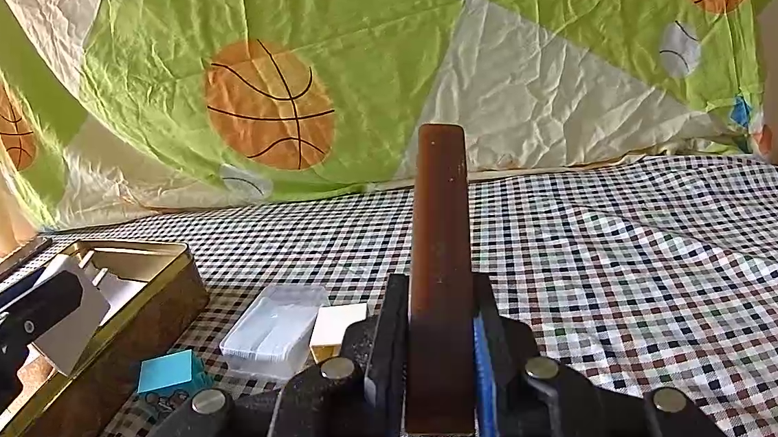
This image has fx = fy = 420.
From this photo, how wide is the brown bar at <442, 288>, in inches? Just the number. 0.6
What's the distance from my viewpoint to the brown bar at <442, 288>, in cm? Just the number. 10.8
